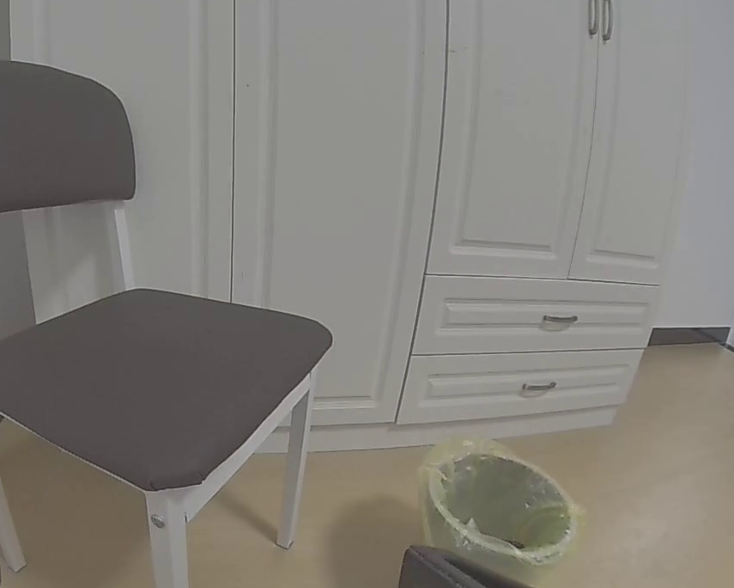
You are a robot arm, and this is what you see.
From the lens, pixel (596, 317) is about 1.193 m away.
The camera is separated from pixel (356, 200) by 0.869 m.
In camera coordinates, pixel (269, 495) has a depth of 0.870 m.
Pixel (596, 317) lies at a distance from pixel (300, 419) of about 0.891 m.
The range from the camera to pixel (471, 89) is 0.883 m.
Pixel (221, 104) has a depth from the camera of 0.725 m.
